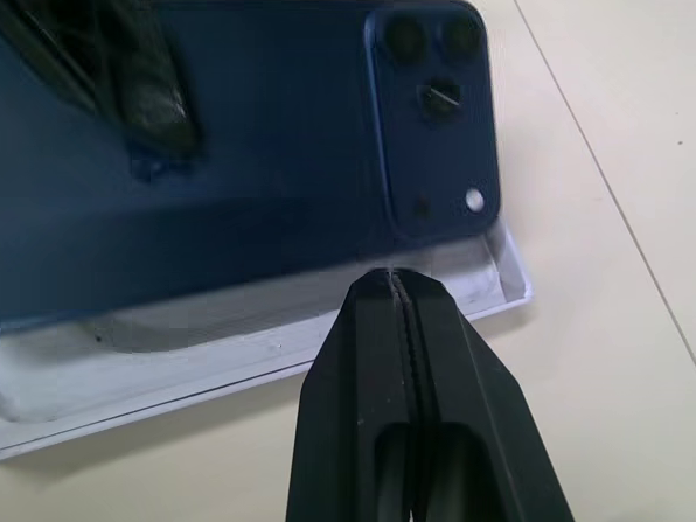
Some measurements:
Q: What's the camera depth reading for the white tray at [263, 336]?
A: 16 centimetres
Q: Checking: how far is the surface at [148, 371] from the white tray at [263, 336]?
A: 4 centimetres
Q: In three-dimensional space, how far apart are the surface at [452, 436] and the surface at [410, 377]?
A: 1 centimetre
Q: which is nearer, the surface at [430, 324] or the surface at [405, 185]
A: The surface at [430, 324]
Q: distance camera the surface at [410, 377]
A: 6 centimetres
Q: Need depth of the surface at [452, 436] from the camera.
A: 6 centimetres
